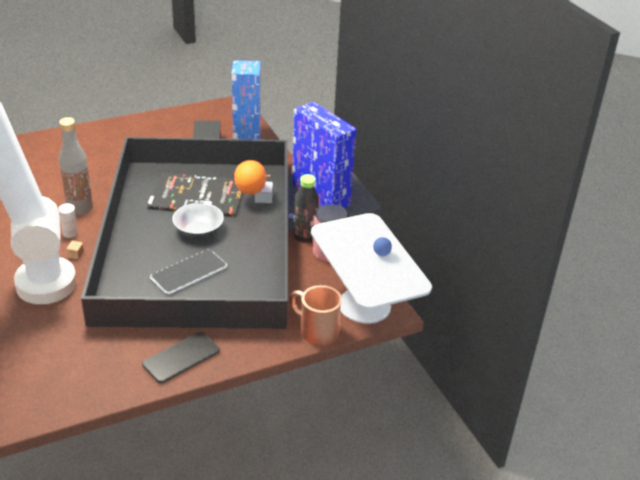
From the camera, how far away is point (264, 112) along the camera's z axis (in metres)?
3.697

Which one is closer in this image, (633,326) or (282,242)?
(282,242)

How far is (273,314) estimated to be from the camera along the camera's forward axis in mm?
1765

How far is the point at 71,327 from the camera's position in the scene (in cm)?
176.7

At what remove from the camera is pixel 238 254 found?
6.452ft

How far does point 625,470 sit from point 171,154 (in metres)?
1.423

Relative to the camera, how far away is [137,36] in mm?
4212

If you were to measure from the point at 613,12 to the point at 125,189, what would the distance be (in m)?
2.911

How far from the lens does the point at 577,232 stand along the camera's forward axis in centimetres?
312.7

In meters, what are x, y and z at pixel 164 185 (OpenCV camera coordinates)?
(-0.375, -0.131, 2.147)

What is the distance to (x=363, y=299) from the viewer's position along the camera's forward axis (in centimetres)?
167.1

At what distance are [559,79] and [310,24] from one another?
2.832m

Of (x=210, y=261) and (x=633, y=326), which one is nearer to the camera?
(x=210, y=261)

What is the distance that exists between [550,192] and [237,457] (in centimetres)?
105.8

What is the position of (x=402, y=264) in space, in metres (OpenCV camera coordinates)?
(0.163, 0.048, 1.758)

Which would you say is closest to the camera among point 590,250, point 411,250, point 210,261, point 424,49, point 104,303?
point 104,303

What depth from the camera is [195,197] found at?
2.113 metres
